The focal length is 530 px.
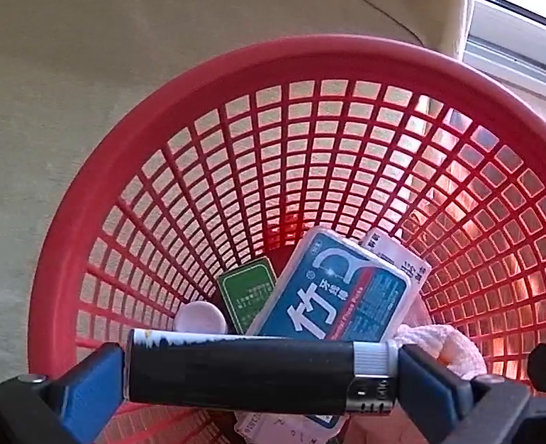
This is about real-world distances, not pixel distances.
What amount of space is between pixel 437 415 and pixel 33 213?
31.3cm

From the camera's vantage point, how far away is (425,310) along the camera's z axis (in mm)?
280

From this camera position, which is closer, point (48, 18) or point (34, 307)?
point (34, 307)

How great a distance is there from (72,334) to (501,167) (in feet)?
0.56

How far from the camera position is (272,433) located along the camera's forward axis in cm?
24.0

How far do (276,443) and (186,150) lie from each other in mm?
144

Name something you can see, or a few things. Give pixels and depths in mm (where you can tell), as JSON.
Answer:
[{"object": "green card", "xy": [244, 293], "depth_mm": 273}, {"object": "blue floss-pick box", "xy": [331, 293], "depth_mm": 225}, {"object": "red mesh basket", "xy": [331, 57]}, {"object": "black lighter", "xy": [247, 376], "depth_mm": 132}, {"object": "pale cloth", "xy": [445, 352]}, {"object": "white cap", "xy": [199, 320]}]

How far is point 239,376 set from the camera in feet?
0.43

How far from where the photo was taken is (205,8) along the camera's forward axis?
427mm

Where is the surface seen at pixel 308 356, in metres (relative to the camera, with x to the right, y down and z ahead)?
(0.009, 0.034, 0.133)

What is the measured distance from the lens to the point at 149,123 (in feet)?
0.57

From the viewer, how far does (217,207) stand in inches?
9.76

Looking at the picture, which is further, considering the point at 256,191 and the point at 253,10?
the point at 253,10

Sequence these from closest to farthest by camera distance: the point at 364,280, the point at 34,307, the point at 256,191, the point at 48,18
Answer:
the point at 34,307 → the point at 364,280 → the point at 256,191 → the point at 48,18

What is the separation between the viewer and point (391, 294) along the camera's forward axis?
22.8 cm

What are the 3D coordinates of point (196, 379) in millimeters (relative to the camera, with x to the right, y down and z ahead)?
(-20, 41, 132)

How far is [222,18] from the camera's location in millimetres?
425

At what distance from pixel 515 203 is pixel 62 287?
7.11 inches
